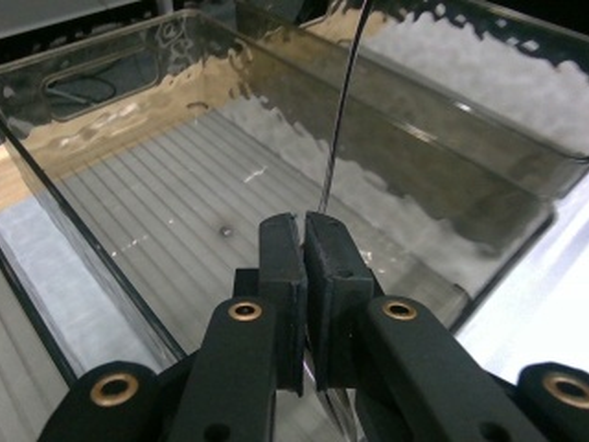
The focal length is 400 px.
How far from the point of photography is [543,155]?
0.201 m

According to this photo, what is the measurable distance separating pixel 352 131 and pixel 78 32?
4.972 feet

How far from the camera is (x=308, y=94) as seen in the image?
241 mm

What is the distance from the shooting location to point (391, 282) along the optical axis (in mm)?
232

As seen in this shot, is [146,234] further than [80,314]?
Yes

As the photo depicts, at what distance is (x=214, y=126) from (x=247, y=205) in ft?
0.291

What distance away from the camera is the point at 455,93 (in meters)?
0.374

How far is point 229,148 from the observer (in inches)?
11.69

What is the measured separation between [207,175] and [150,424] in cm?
23.6

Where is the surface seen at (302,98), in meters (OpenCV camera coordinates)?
(0.005, -0.075, 0.246)

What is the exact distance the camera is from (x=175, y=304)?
0.210 metres

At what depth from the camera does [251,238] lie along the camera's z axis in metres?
0.243

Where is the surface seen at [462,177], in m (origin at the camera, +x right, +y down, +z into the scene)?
(0.079, -0.020, 0.196)

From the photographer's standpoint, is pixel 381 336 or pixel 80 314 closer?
pixel 381 336

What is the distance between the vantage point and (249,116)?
297 mm

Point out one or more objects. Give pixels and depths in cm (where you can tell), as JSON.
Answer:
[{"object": "ribbed bin floor", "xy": [175, 185], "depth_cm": 26.7}, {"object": "stick", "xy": [341, 118]}]

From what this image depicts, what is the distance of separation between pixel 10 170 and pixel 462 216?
290 millimetres

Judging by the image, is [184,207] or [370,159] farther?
[184,207]
